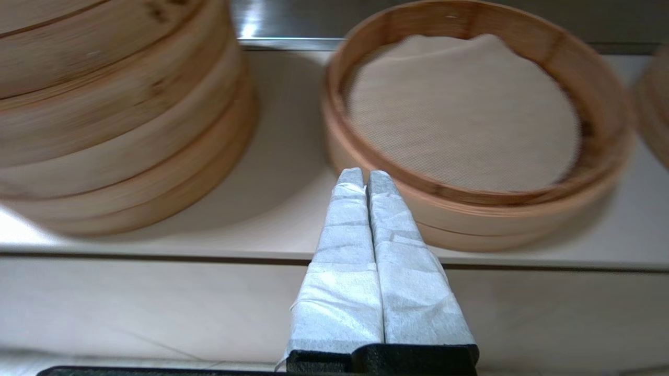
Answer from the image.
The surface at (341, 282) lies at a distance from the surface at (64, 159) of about 23.6 centimetres.
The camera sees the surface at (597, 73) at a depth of 32.3 centimetres.
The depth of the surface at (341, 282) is 8.3 centimetres.
